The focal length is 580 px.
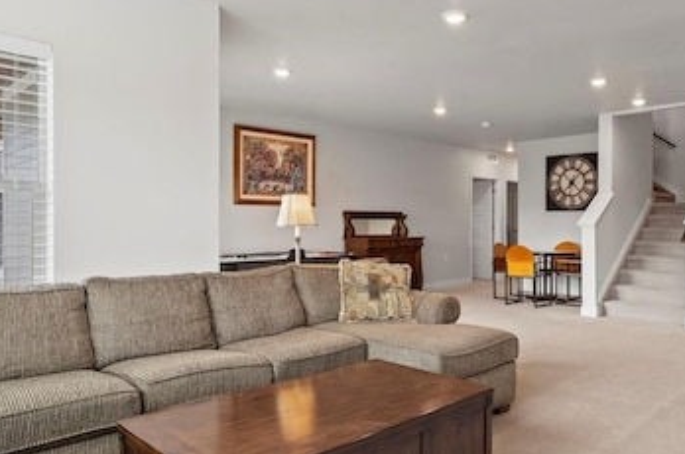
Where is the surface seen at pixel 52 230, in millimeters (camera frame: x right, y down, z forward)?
(-1437, 19, 3065)

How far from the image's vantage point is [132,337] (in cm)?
285

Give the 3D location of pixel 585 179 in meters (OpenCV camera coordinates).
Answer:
(3.59, -0.69, 8.17)

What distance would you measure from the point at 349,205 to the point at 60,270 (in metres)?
5.19

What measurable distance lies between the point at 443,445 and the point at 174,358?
1.35 meters

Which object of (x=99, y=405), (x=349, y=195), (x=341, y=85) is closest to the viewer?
(x=99, y=405)

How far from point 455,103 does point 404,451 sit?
492cm

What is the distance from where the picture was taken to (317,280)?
3786 millimetres

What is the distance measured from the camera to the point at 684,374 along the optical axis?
3935 millimetres

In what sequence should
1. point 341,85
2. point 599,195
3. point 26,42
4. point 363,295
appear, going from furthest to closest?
point 599,195
point 341,85
point 363,295
point 26,42

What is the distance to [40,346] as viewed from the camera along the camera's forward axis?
2627 mm

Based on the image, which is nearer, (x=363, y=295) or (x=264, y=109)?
(x=363, y=295)

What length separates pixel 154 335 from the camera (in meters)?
2.91

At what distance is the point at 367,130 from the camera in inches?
321

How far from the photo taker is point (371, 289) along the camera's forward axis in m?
3.80

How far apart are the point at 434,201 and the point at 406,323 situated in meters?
5.83

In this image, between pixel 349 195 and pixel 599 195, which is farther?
pixel 349 195

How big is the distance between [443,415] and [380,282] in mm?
1807

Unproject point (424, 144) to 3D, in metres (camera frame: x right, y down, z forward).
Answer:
(1.33, -1.31, 9.11)

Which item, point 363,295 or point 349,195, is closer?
point 363,295

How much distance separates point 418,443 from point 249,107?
17.4 feet

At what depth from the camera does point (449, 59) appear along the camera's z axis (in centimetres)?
461

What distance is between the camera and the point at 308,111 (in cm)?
686
